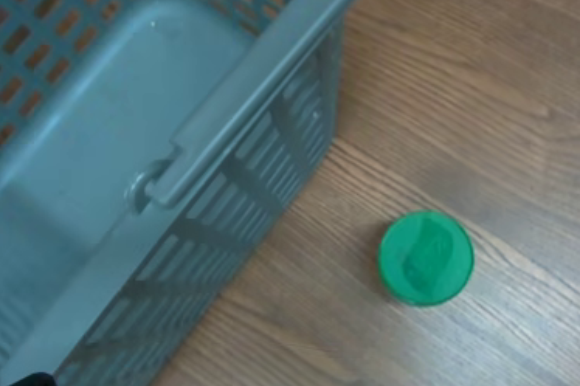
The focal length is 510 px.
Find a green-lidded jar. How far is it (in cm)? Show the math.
Position in the image: (427, 247)
Edge pixels: (426, 211), (426, 306)
Size in pixels = 306 − 211 = 95 px
True size ≈ 6.5 cm
Depth = focal length × true size ÷ size in pixels = 510 × 6.5 ÷ 95 = 34.9 cm
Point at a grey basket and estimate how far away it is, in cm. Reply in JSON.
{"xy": [86, 95], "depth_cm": 44.5}
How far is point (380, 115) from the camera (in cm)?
45.4
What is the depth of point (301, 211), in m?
0.446
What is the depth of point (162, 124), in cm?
43.7
